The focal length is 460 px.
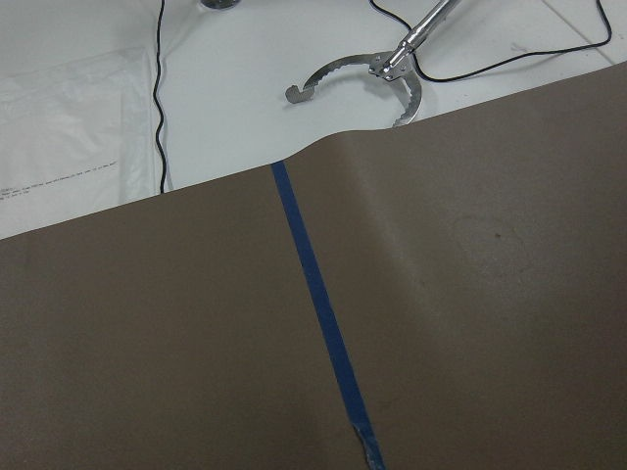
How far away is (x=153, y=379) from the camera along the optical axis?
0.267 metres

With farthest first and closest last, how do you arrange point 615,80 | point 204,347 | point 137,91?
point 137,91 > point 615,80 > point 204,347

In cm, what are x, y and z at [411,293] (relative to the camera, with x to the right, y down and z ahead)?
(6.0, 3.4, 27.8)

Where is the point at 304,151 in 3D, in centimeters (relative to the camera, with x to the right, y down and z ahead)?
(-0.7, -6.6, 34.8)

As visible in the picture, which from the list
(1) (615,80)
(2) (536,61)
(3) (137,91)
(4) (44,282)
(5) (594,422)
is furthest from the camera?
(3) (137,91)

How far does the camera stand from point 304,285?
289 mm

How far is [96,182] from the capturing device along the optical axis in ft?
1.665

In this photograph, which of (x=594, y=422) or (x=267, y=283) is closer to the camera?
(x=594, y=422)

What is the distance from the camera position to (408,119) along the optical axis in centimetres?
49.0

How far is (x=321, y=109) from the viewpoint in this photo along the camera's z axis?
1.752 feet

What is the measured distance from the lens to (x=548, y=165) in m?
0.319

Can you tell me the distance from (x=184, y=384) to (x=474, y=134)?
266 millimetres

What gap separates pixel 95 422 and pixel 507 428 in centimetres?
22.4

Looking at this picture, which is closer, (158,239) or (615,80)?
(158,239)

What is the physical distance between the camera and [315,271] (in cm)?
29.3

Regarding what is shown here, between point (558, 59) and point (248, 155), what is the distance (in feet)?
1.257

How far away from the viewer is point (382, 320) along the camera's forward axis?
0.270 m

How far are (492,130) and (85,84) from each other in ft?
1.745

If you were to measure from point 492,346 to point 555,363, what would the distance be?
33 mm

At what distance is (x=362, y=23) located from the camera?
0.619m

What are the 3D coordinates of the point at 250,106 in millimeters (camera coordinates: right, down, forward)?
(-77, -159, 551)

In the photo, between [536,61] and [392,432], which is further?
[536,61]

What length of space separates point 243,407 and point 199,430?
0.026 m
